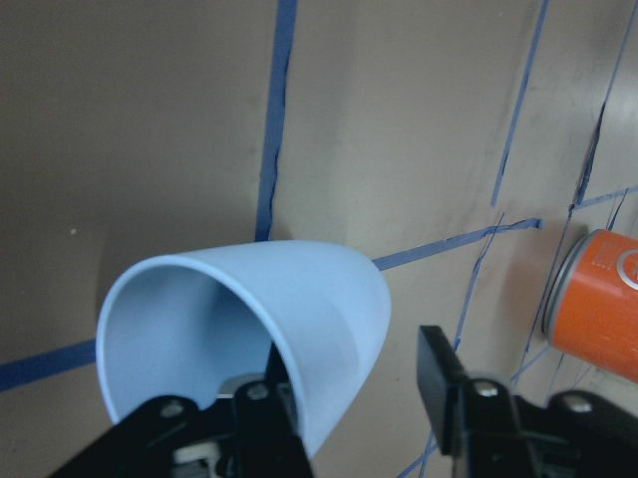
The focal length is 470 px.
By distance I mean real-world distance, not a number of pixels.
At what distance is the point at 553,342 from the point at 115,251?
2.080 feet

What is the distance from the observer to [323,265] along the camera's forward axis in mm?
170

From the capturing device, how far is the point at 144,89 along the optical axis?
15.7 cm

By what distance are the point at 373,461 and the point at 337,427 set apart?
0.092 metres

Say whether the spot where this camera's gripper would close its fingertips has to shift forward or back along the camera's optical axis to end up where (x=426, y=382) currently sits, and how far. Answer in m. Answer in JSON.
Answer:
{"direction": "back", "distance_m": 0.019}

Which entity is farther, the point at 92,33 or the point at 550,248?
the point at 550,248

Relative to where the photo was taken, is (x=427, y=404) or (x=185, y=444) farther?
(x=427, y=404)

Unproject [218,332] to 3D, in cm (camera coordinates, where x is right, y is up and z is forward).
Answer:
(-4.6, -4.0, 19.6)

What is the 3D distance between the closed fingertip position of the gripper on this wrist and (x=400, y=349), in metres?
0.210

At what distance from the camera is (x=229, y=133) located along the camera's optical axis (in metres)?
0.187

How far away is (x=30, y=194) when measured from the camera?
143 mm

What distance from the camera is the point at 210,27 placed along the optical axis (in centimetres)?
16.7

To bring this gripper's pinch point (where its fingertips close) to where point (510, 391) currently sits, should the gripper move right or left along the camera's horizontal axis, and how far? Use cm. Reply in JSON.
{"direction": "right", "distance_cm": 3.3}

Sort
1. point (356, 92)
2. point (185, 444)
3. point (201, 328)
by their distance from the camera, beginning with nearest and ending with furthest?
1. point (185, 444)
2. point (201, 328)
3. point (356, 92)

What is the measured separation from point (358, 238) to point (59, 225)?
0.524 feet

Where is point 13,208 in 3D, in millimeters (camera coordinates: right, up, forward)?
(-96, 9, 142)

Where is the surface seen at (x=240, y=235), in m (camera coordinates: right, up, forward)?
(-0.039, 0.001, 0.209)

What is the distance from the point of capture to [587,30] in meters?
0.418

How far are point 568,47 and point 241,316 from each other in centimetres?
37.0

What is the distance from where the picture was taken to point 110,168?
0.518 ft

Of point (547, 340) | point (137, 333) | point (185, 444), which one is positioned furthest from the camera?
point (547, 340)

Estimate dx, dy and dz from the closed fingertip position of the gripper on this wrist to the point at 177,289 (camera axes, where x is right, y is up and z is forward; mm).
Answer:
(-65, 20, 9)

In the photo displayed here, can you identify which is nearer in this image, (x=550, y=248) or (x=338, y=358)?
(x=338, y=358)

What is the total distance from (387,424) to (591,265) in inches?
14.78

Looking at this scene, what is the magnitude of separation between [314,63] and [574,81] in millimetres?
337

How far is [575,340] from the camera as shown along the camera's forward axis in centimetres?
61.2

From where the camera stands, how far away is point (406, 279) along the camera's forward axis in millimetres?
329
